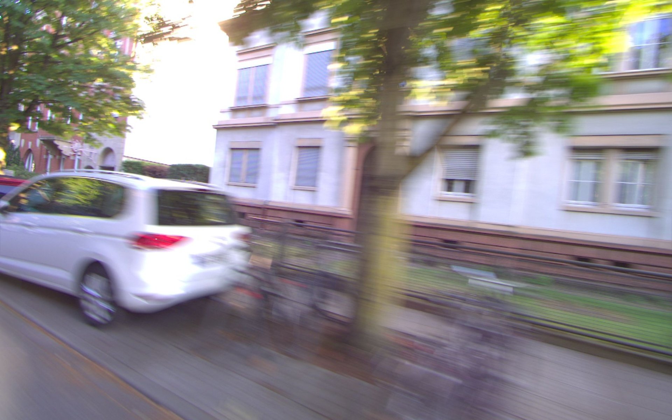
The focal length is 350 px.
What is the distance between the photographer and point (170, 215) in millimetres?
4387

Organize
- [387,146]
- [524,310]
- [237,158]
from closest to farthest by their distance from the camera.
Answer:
1. [387,146]
2. [524,310]
3. [237,158]

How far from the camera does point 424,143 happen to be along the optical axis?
11.9 feet

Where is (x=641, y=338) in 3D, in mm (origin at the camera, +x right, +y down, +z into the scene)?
(4130, 1561, 4701)

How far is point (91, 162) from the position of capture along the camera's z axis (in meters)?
23.1

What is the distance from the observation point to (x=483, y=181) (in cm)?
1040

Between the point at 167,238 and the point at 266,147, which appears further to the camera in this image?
the point at 266,147

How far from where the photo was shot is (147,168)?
62.2 feet

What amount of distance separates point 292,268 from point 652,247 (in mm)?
8878

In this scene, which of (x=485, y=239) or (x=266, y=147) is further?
(x=266, y=147)

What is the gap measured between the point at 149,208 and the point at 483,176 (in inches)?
368

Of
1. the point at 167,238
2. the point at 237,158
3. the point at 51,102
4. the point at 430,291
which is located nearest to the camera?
the point at 167,238

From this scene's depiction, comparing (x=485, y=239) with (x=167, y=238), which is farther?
(x=485, y=239)

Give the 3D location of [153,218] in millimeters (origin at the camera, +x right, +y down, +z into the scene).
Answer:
(-1914, -6, 3596)

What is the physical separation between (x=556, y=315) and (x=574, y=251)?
4.82 meters

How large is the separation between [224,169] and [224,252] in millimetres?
13356

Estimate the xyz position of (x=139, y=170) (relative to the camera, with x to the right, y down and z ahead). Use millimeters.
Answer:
(-11217, -2628, 19522)

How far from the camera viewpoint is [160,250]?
3641mm

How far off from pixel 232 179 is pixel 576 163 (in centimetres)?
1357

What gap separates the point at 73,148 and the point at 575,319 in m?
26.7

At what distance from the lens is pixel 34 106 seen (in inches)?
417

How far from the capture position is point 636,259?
867cm

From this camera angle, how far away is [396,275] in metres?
3.64
